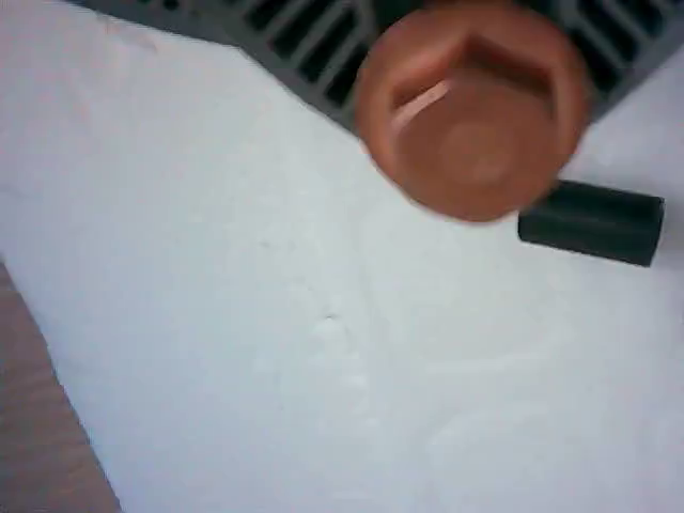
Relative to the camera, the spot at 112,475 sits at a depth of 192 mm.
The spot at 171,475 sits 196 mm from the camera.
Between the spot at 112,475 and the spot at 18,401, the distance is 48 mm.
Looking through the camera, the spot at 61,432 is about 196 mm away.
